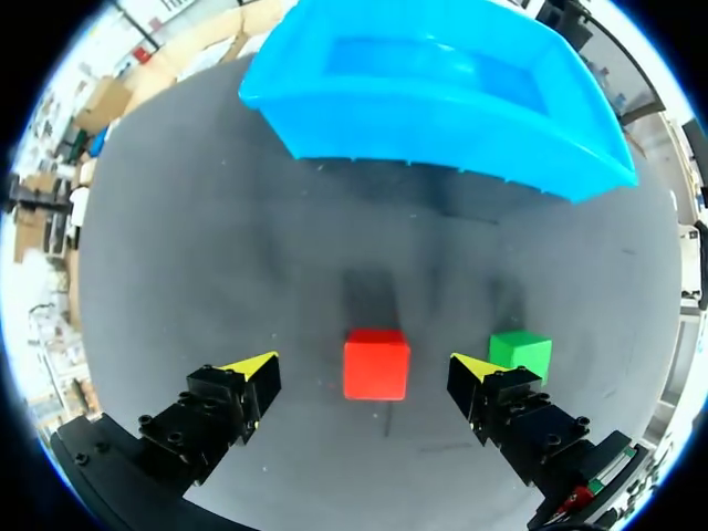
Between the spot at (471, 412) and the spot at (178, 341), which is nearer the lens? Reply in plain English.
The spot at (471, 412) sits closer.
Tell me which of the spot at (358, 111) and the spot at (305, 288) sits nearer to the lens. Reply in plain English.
The spot at (358, 111) is nearer the lens.
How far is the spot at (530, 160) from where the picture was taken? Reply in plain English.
0.095 meters, roughly.
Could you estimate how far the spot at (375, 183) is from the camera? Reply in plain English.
Roughly 0.133 meters.
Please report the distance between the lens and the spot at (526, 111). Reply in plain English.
About 0.061 meters from the camera.
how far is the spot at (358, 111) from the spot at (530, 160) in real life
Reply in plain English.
The distance is about 0.096 meters.
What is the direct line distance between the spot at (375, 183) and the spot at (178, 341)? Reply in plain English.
I'd say 0.184 meters.
